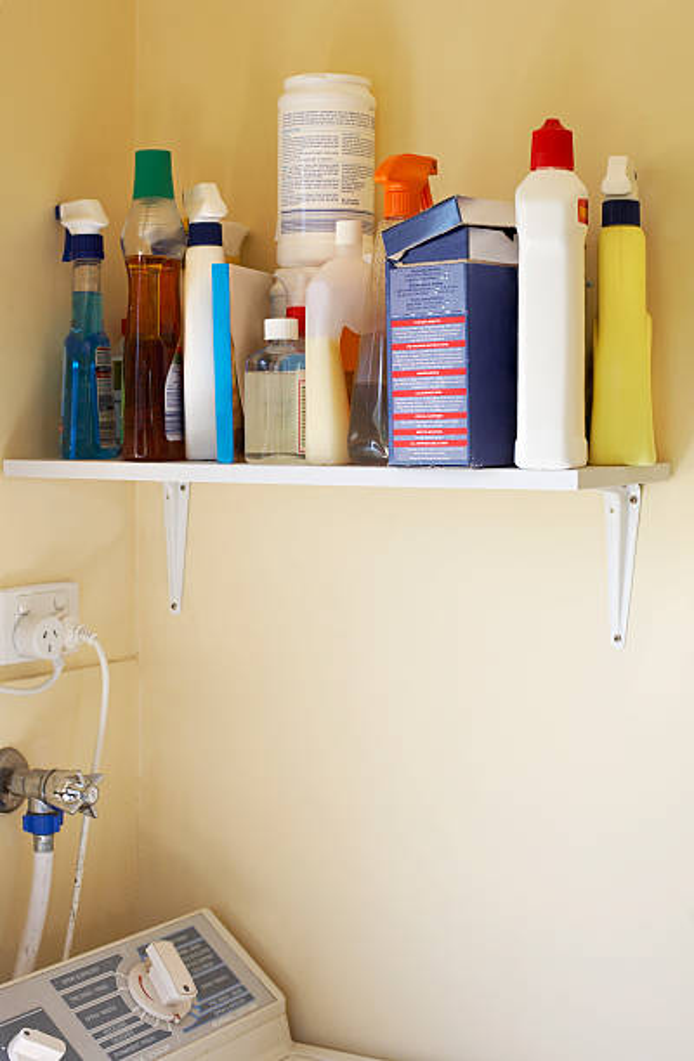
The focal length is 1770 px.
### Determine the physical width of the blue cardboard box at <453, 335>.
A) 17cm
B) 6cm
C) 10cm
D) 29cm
C)

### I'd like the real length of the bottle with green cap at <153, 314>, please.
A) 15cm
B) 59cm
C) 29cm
C)

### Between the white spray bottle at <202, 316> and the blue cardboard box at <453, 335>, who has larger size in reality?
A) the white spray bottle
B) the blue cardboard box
A)

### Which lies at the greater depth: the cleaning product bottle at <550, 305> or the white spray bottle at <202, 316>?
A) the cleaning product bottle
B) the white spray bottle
B)

